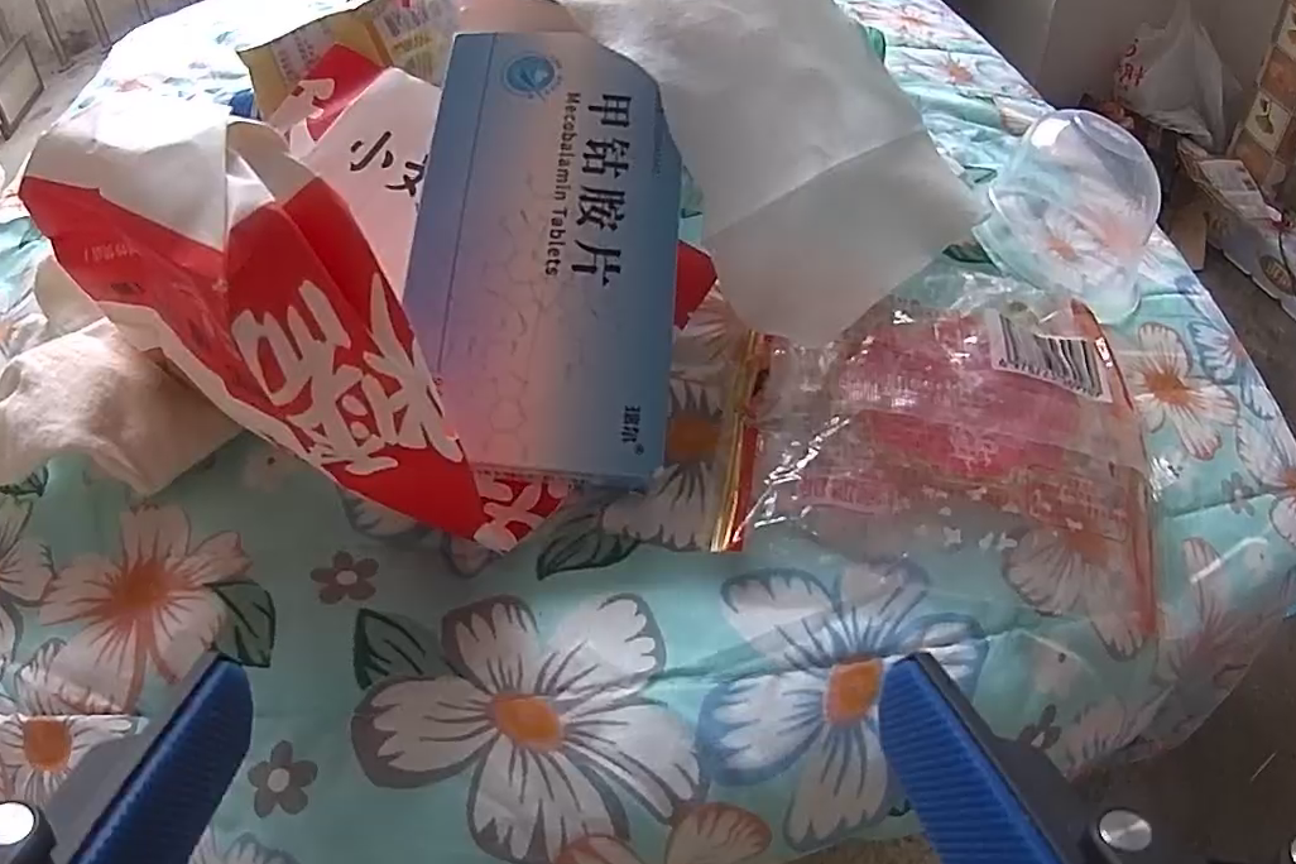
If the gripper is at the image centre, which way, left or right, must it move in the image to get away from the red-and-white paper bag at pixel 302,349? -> Right.
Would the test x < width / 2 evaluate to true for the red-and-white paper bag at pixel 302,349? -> Yes.
